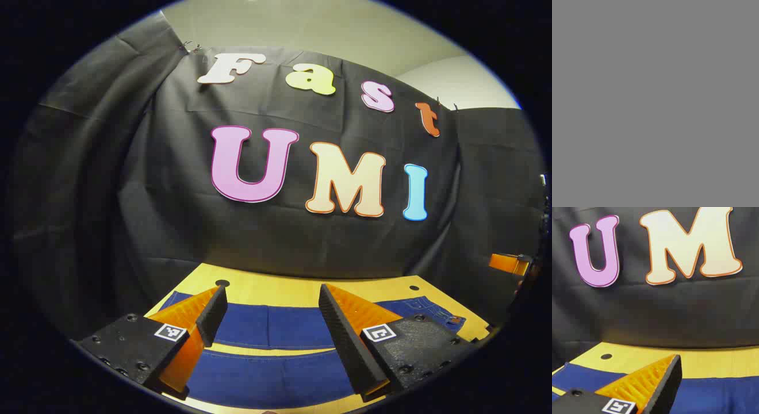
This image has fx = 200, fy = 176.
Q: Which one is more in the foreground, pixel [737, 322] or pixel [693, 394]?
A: pixel [693, 394]
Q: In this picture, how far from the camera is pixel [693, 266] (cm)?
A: 68.6
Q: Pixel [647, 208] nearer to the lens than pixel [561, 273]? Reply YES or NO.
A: YES.
